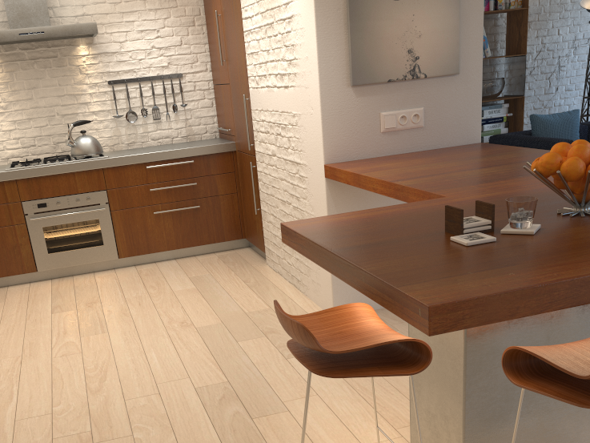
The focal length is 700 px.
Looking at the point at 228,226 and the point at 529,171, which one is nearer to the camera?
the point at 529,171

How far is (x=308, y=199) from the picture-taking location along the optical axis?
444cm

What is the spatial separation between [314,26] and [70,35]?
2.54 metres

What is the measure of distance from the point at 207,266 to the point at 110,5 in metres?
2.31

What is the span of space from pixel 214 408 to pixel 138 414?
367 millimetres

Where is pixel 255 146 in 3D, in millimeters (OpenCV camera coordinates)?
(-299, -543, 5469)

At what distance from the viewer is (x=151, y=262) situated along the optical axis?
608 centimetres

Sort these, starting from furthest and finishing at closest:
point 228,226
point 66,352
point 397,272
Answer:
point 228,226, point 66,352, point 397,272

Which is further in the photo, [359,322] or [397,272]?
[359,322]

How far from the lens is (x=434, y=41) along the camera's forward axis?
4.16m

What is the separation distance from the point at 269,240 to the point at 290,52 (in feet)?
5.15

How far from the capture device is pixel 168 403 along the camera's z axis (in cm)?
326

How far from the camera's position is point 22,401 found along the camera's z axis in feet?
11.2

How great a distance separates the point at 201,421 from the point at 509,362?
61.8 inches

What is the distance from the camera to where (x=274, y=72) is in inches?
187

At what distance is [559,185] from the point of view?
2.34 m

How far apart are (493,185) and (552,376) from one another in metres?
1.19

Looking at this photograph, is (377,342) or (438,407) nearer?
(377,342)

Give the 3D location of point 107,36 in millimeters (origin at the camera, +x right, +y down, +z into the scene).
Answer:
(-1578, -1519, 6231)

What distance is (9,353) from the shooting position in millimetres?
4132

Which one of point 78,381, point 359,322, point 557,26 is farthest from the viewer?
point 557,26

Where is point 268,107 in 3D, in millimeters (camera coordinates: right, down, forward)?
(-184, -752, 4999)

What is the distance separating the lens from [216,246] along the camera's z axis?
6239 mm
